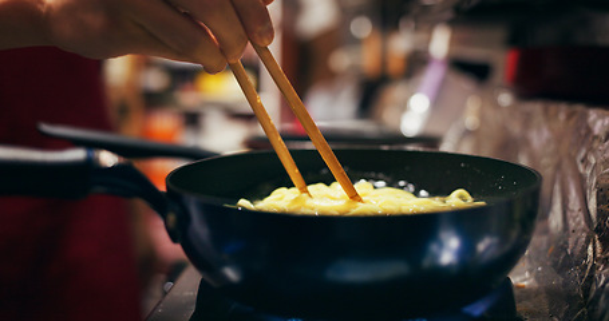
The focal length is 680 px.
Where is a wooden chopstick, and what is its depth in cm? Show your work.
Pixel: (307, 121)
Edge pixels: (256, 44), (358, 201)
Size in pixels = sqrt((358 - 256)**2 + (201 - 44)**2) = 187 px
Real size ~ 13.2 cm
Depth = focal length * real size / size in pixels = 680 * 13.2 / 187 = 48.0 cm
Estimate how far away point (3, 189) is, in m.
0.424
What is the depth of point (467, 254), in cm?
37.8
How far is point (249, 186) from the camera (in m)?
0.565
